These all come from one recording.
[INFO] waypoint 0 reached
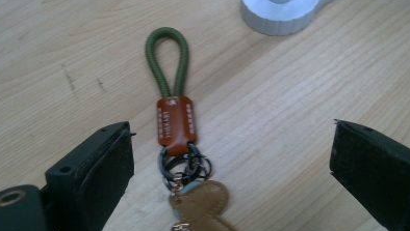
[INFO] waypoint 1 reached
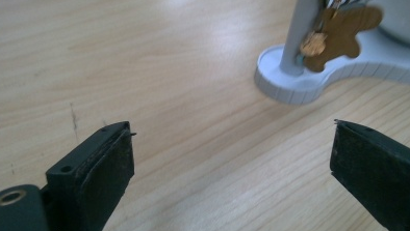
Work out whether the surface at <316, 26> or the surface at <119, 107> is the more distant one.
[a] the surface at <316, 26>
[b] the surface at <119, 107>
[b] the surface at <119, 107>
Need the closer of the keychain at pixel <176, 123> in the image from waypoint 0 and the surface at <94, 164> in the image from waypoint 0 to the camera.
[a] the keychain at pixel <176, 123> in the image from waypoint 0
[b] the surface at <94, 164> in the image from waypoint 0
[b] the surface at <94, 164> in the image from waypoint 0
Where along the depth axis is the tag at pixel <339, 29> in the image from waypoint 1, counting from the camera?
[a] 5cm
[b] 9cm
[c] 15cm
[c] 15cm
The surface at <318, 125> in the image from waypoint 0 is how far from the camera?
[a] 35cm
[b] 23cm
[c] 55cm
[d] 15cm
[d] 15cm
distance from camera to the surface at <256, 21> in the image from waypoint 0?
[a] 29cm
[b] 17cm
[b] 17cm
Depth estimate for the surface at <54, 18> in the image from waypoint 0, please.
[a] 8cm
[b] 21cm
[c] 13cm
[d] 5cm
[b] 21cm
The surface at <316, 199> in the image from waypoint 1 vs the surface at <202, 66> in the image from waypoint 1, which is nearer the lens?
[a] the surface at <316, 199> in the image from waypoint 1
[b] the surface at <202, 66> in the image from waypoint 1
[a] the surface at <316, 199> in the image from waypoint 1
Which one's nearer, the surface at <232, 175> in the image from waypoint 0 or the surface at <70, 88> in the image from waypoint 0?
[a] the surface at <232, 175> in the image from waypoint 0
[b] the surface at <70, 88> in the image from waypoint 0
[a] the surface at <232, 175> in the image from waypoint 0
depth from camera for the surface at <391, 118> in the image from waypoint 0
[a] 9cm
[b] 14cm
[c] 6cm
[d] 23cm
[b] 14cm
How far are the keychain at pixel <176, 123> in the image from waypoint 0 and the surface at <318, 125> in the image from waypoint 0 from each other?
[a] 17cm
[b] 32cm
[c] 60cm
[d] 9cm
[d] 9cm
